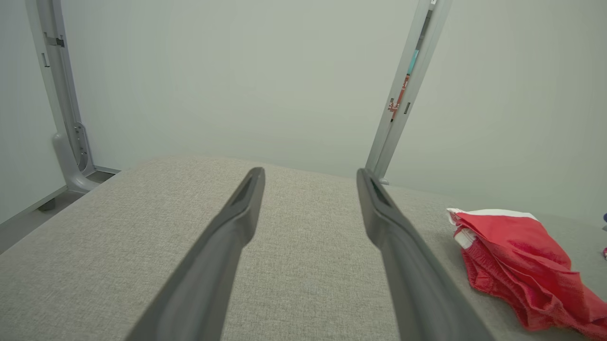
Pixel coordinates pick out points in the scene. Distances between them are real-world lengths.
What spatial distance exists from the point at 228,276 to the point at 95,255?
256mm

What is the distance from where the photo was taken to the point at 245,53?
64.4cm

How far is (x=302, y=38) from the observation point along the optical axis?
0.62 m

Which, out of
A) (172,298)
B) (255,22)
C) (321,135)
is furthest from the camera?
(321,135)

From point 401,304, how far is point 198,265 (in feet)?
0.18

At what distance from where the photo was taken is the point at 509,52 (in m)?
0.60

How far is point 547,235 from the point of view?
0.924 feet

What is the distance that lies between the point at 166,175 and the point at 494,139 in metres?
0.89

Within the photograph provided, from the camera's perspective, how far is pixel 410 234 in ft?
0.24

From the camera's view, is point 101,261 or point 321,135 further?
point 321,135

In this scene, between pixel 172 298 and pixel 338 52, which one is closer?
pixel 172 298

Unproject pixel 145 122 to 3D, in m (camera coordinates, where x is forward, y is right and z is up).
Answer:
(0.745, -0.514, 0.128)

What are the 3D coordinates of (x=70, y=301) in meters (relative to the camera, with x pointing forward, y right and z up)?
(0.184, -0.198, -0.119)

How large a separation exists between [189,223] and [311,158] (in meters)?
0.52

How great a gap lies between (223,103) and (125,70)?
0.30 m

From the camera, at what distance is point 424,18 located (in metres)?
0.59

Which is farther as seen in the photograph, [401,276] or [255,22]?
[255,22]

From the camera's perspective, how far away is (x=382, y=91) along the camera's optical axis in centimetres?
66.9

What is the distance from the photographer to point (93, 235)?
24.9cm

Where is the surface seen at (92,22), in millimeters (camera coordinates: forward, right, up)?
(621, -597, 397)

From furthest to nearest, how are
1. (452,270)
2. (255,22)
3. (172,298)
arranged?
(255,22)
(452,270)
(172,298)

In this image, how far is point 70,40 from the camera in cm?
64.4

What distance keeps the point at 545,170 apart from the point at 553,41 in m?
0.41
